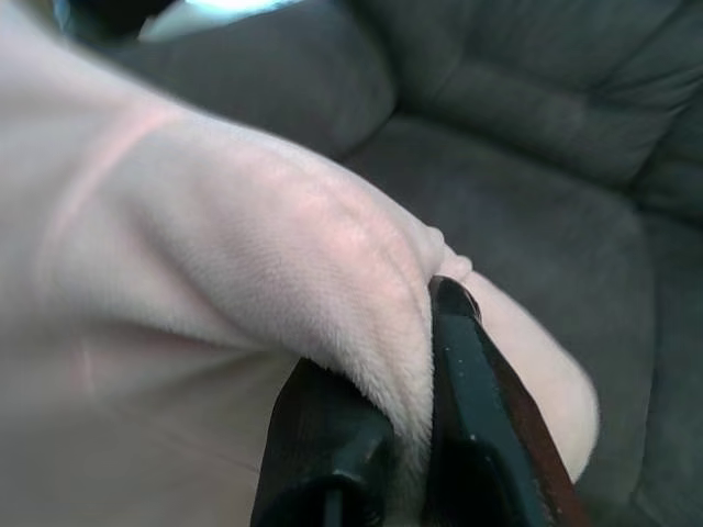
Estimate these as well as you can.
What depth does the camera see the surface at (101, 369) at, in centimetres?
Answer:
~8.7 centimetres
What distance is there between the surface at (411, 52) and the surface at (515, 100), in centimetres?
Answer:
~20.4 centimetres
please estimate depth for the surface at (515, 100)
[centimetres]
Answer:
~78.2 centimetres
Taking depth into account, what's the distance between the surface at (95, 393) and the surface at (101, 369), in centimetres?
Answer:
~0.8 centimetres
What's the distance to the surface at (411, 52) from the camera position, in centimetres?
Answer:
~79.1 centimetres
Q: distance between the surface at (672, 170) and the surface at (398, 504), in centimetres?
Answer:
~92.2 centimetres
